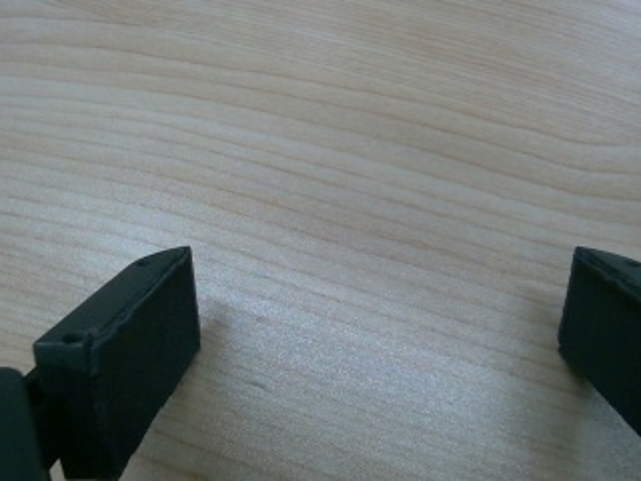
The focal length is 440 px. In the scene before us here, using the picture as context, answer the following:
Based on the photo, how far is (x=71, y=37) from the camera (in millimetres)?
154

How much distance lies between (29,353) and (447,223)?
0.351ft

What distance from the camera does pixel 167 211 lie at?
12.0cm

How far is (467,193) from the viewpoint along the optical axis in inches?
4.67

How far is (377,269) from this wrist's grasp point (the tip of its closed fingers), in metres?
0.003

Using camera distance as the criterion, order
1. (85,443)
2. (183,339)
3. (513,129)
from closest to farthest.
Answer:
(85,443), (183,339), (513,129)

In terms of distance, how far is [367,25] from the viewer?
0.499 feet

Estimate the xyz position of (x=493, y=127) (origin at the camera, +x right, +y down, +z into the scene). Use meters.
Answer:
(0.053, -0.034, 0.129)

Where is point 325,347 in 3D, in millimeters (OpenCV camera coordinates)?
(1, 25, 101)

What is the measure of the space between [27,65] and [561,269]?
176 millimetres

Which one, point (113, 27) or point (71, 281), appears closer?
point (71, 281)

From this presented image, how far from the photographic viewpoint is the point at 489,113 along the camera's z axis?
13.2 cm

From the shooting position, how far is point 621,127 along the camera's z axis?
12.7 cm

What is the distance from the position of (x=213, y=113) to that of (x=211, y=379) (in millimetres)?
80

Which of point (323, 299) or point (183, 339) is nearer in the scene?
point (183, 339)

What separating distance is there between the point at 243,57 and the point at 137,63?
0.035 metres

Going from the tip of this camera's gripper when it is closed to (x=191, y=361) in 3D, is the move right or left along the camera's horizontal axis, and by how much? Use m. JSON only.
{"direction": "left", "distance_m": 0.043}

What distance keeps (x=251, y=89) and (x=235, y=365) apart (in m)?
0.087

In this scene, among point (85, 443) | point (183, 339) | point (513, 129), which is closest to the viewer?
point (85, 443)

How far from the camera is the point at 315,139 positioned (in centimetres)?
13.0

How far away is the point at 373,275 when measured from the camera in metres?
0.109

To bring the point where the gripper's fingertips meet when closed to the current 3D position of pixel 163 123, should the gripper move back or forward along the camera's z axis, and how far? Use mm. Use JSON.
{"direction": "forward", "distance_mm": 23}

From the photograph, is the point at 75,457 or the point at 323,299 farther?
the point at 323,299

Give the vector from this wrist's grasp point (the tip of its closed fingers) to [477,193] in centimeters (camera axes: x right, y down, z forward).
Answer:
(2.9, -2.2, 0.7)

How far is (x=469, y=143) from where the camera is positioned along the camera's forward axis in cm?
12.7

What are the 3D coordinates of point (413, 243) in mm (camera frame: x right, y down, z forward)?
(24, 1, 112)

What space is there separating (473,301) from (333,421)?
0.143 feet
